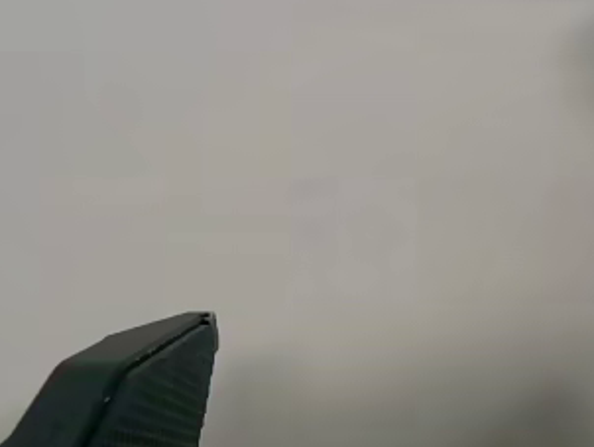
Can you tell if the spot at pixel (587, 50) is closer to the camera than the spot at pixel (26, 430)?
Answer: No
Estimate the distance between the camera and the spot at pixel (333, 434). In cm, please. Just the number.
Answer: 11.9
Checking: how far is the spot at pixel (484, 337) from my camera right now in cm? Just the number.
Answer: 12.9
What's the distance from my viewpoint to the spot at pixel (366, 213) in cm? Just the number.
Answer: 15.9
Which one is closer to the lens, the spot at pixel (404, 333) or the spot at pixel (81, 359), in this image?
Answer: spot at pixel (81, 359)
